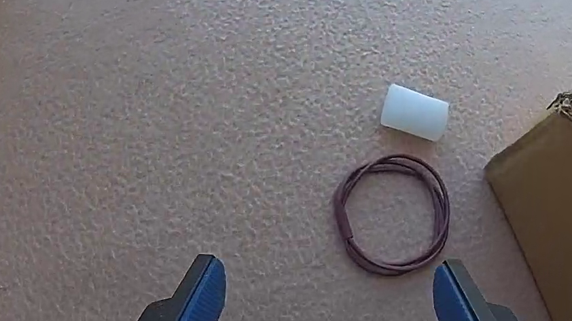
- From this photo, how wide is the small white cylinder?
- 1.9 cm.
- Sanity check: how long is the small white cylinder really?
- 3.0 cm.
